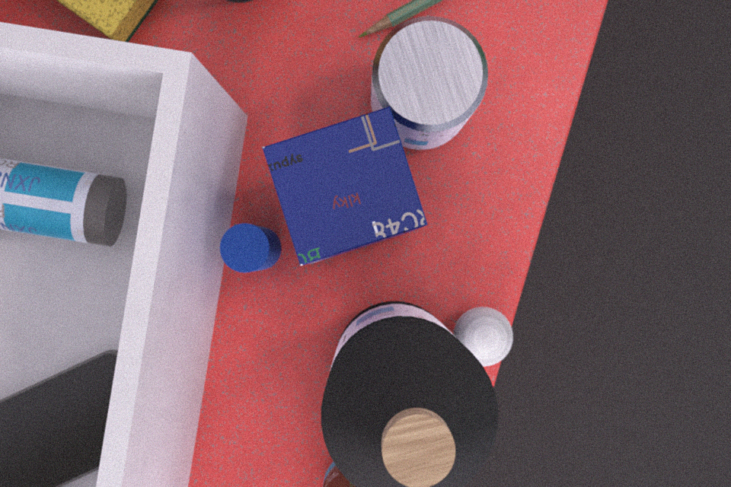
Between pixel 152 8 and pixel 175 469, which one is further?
pixel 152 8

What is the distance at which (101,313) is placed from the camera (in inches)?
26.67

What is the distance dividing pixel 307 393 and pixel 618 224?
30.31 inches

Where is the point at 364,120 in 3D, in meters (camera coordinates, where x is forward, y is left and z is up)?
(0.494, 0.001, 0.067)

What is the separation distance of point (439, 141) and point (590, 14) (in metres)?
0.159

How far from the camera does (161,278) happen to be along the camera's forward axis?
477mm

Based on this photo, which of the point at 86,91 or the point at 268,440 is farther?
the point at 268,440

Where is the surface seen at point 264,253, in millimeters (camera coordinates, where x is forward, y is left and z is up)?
(594, 66, -6)

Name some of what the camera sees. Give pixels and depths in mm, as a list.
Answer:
- box [345,186]: 493 mm
- can [429,79]: 572 mm

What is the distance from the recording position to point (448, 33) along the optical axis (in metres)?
0.572

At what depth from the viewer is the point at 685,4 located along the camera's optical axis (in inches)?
51.88

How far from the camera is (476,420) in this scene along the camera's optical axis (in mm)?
421

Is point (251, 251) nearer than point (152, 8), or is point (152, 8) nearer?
point (251, 251)

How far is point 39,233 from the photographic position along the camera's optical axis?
0.643 metres

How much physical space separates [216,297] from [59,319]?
12.1 cm

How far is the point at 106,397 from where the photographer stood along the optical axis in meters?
0.669

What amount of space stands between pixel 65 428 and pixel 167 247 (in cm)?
26.0

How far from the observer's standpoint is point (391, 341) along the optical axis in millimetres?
439
